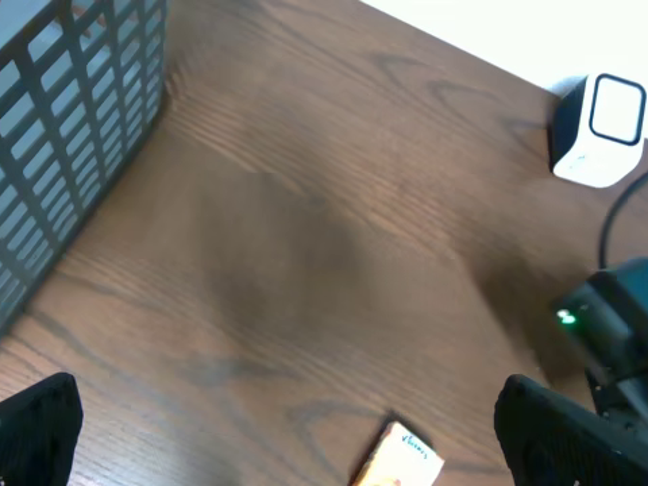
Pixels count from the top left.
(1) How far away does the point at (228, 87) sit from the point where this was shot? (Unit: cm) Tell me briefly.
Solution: The point at (228, 87) is at a depth of 52.0cm.
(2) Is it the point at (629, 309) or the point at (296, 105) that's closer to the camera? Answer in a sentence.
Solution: Of the point at (629, 309) and the point at (296, 105), the one in front from the camera's view is the point at (629, 309).
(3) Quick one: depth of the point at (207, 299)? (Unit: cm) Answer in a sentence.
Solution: Looking through the camera, the point at (207, 299) is about 41.5cm away.
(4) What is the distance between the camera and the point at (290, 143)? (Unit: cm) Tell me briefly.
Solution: Measured from the camera, the point at (290, 143) is 51.1cm away.
